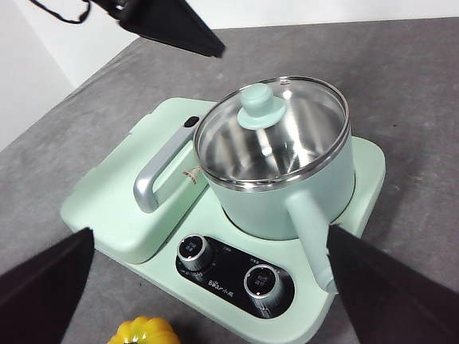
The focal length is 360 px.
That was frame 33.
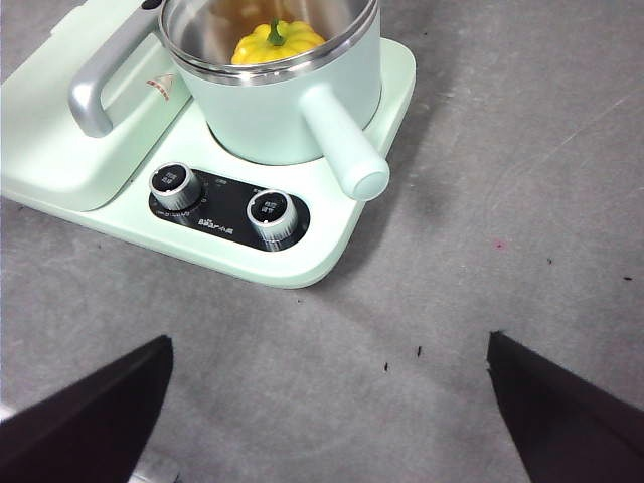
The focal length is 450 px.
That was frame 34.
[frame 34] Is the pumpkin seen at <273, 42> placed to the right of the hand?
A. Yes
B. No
B. No
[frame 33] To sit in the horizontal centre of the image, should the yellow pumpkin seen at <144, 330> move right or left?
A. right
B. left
A. right
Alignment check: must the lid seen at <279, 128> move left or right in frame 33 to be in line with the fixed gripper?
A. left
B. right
A. left
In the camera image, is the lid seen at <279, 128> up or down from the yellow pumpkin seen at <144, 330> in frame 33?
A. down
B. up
B. up
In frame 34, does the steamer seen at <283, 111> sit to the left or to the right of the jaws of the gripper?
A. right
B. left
B. left
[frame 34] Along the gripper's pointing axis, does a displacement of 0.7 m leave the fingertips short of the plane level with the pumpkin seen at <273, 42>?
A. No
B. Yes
A. No
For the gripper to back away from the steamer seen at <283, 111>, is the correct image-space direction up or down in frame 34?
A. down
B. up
A. down
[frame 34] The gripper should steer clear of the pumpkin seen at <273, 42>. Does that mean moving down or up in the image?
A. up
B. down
B. down
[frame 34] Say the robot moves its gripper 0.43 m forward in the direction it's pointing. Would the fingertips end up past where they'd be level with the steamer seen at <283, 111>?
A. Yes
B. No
A. Yes
